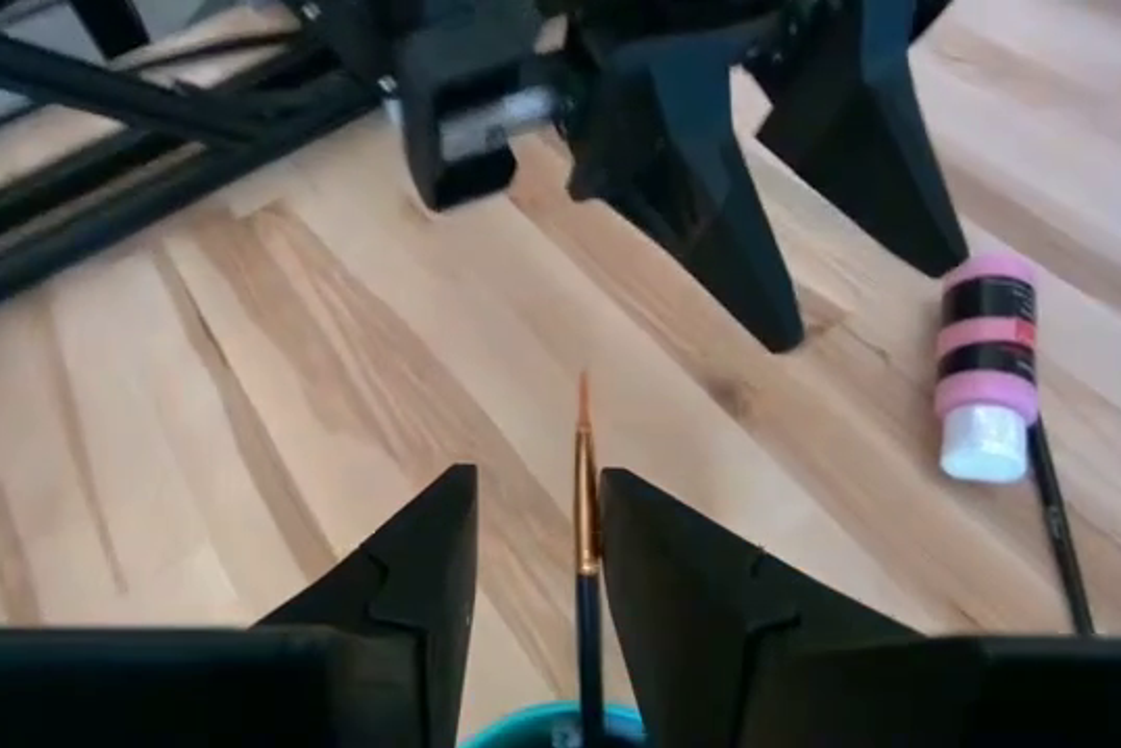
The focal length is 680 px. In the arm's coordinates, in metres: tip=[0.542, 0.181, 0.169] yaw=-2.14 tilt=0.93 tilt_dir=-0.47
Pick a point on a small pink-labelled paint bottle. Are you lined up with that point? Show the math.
Small pink-labelled paint bottle: pixel (986, 399)
Spot straight below the gripper: (568, 671)
Gap right in the image: about 0.170 m
Gap up in the image: about 0.090 m
Image right, in the arm's axes = (cos(yaw), sin(yaw)) = (cos(-2.14), sin(-2.14)) = (-0.539, -0.842)
Image up, in the arm's axes = (-sin(yaw), cos(yaw)) = (0.842, -0.539)
Move = gap right * image right + gap up * image up = 0.170 * (-0.539, -0.842) + 0.090 * (0.842, -0.539) = (-0.016, -0.192) m
Target = tip + move = (0.542, 0.181) + (-0.016, -0.192) = (0.526, -0.011) m
Length of the move = sqrt((-0.016)^2 + (-0.192)^2) = 0.193 m
Lined up (within 0.02 m)? 0.193 >= 0.02, so no
